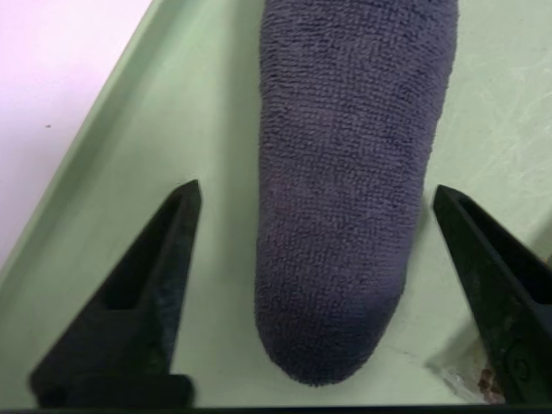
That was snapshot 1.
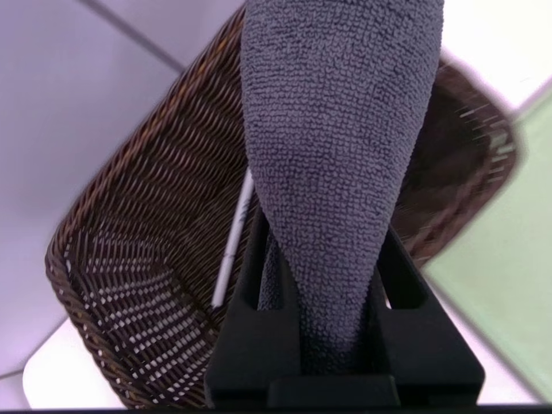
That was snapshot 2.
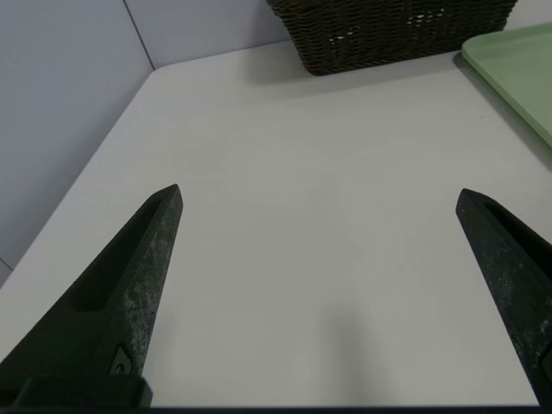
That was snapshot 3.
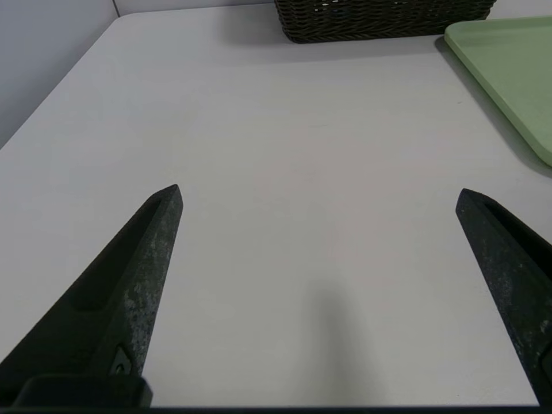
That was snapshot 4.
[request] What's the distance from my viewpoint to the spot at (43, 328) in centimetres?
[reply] The estimated depth of the spot at (43, 328) from the camera is 7.0 centimetres.
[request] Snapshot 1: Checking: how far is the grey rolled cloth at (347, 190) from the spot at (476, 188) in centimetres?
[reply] The grey rolled cloth at (347, 190) and the spot at (476, 188) sit about 7.0 centimetres from each other.
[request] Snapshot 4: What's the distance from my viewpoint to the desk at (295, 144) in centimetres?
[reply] From where the picture was taken, the desk at (295, 144) is about 29.3 centimetres away.
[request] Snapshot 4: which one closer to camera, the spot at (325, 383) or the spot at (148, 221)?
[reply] Between the spot at (148, 221) and the spot at (325, 383), the nearer to the camera turns out to be the spot at (148, 221).
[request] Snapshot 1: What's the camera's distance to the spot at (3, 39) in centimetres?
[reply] Seen from the camera, the spot at (3, 39) lies at a depth of 14.1 centimetres.
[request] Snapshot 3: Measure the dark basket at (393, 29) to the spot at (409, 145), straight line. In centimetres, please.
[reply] The dark basket at (393, 29) and the spot at (409, 145) are 17.1 centimetres apart.
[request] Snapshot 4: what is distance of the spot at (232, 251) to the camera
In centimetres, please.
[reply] The depth of the spot at (232, 251) is 22.3 centimetres.
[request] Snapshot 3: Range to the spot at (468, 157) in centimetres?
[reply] The distance from the camera to the spot at (468, 157) is 28.1 centimetres.
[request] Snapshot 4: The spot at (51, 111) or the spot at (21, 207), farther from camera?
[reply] For the spot at (51, 111) versus the spot at (21, 207), the deeper object is the spot at (51, 111).
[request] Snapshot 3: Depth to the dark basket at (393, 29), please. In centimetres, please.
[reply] The z-distance from the camera to the dark basket at (393, 29) is 40.1 centimetres.
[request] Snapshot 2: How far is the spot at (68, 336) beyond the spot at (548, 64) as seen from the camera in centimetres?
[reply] Measured from the camera, the spot at (68, 336) sits behind the spot at (548, 64) by 15.4 centimetres.
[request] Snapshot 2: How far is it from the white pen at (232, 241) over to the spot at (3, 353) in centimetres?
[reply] Measured in 3D, the distance from the white pen at (232, 241) to the spot at (3, 353) is 28.2 centimetres.
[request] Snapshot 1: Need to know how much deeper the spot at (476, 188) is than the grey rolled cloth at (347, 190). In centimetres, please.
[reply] The depth of the spot at (476, 188) minus the depth of the grey rolled cloth at (347, 190) comes out to 4.2 centimetres.
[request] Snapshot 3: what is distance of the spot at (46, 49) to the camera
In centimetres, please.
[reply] Relative to the camera, the spot at (46, 49) sits at a depth of 40.6 centimetres.
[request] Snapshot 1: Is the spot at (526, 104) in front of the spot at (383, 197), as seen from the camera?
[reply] no
